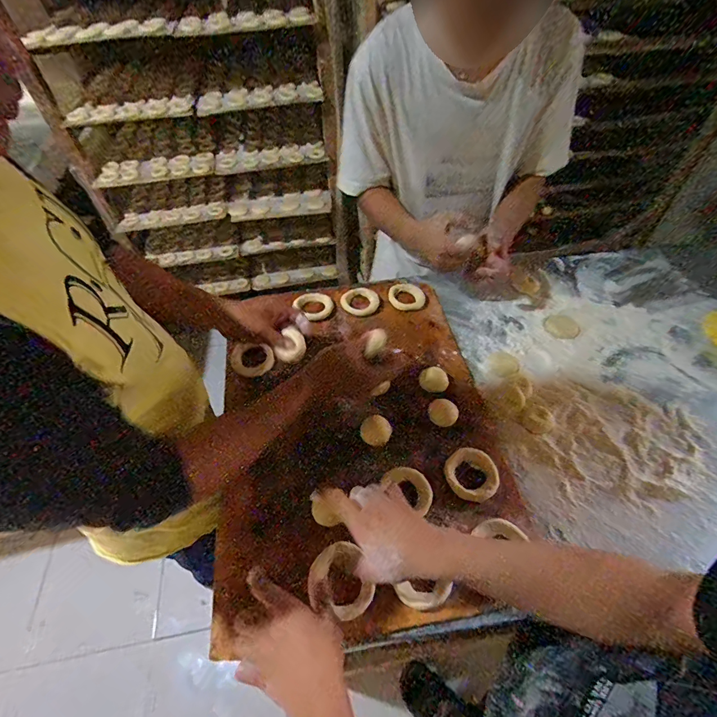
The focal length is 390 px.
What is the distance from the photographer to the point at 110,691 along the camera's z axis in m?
1.215

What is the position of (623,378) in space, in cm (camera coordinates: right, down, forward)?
(46.0, 3.5, 67.4)

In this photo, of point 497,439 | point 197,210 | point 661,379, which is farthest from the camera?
point 197,210

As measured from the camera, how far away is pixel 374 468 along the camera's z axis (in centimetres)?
57.3

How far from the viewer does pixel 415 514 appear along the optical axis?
472 millimetres

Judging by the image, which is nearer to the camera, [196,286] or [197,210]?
[197,210]

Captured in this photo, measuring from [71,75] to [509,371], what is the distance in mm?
1580

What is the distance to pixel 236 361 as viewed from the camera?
0.695 meters

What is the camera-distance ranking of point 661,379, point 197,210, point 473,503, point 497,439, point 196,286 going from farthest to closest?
point 196,286 → point 197,210 → point 661,379 → point 497,439 → point 473,503

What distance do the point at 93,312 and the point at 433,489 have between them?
1.527 ft

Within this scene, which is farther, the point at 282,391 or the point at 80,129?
the point at 80,129

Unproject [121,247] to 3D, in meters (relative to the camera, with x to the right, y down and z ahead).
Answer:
(-0.998, -0.466, 1.641)

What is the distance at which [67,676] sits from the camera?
1.227m

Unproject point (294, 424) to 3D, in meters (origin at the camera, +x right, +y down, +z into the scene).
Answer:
(-0.103, 0.105, 0.621)

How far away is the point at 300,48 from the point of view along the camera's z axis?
127.1 centimetres

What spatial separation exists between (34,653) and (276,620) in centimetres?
145.1

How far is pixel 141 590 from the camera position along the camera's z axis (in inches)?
54.38

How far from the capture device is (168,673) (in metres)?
1.250

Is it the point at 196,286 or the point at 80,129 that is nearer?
the point at 80,129

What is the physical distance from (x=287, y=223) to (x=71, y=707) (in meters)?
1.808

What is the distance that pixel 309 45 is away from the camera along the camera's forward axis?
1252 millimetres

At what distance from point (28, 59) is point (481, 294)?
1.456 m

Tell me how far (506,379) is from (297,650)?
1.642 feet
